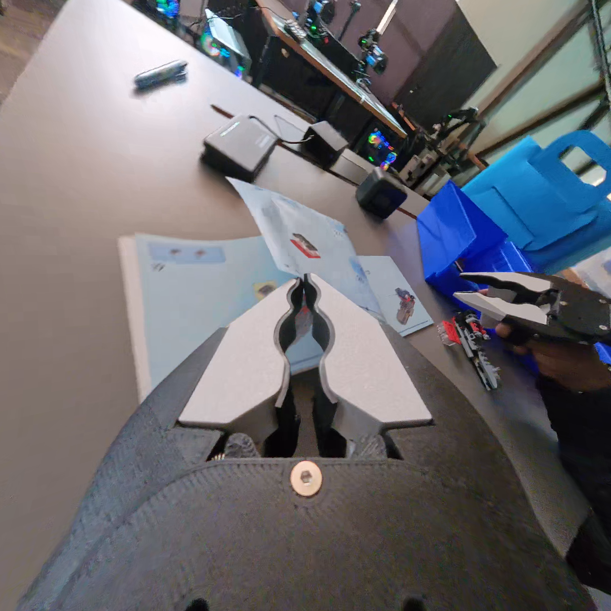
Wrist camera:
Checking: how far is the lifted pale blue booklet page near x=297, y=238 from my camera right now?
18.6 cm
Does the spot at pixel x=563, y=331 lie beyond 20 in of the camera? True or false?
false
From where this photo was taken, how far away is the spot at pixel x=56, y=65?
23.0 cm
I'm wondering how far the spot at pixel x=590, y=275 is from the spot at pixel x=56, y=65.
211.3 cm
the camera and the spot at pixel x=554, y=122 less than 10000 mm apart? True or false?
true
